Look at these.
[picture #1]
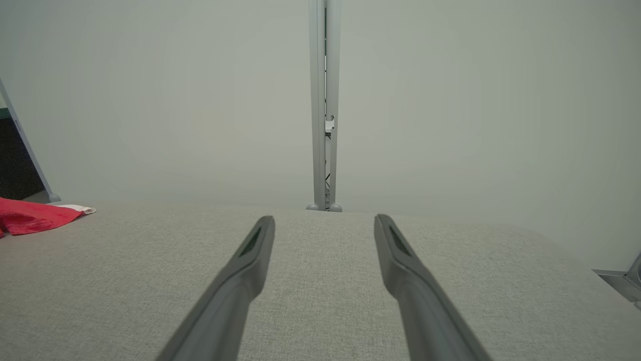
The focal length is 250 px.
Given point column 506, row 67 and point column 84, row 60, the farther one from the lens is point column 84, row 60.
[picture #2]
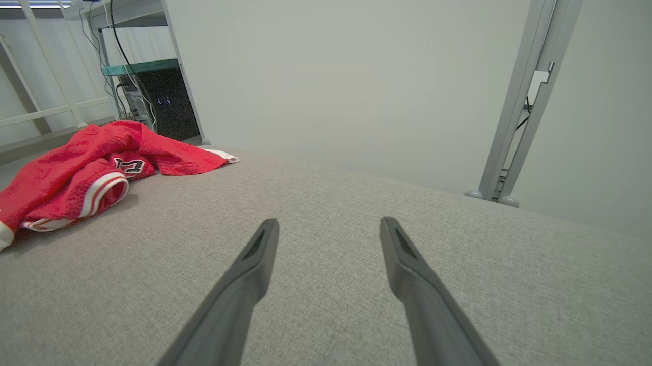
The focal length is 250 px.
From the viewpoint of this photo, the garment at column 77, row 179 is 278 mm away.
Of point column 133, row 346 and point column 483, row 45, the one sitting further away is point column 483, row 45.
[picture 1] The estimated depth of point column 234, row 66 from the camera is 626 mm.
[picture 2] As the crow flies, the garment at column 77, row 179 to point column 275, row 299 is 283 mm.
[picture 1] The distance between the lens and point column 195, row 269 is 298 mm.
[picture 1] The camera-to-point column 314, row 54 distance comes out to 598 mm.
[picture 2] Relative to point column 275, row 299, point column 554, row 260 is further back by 30 mm.
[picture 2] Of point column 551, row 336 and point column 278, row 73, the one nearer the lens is point column 551, row 336.
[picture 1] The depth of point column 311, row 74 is 618 mm.
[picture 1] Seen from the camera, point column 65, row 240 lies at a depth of 359 mm.
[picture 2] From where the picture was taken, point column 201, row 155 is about 421 mm away.
